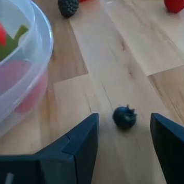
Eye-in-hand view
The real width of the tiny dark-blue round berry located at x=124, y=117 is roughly 1.5 centimeters.
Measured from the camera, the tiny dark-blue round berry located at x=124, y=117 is 10.8 centimeters away.
